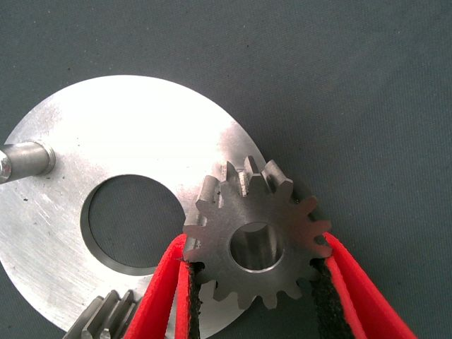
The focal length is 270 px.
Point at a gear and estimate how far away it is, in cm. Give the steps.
Pixel: (275, 236)
Edge pixels: (200, 191), (299, 278)
Apparent size = √((299 − 200)² + (278 − 191)²) = 132 px
Actual size ≈ 3.7 cm
Depth = focal length × actual size / apparent size = 270 × 3.7 / 132 = 7.6 cm
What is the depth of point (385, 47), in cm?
12.1
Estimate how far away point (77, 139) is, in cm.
11.9
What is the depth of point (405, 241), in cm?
13.7
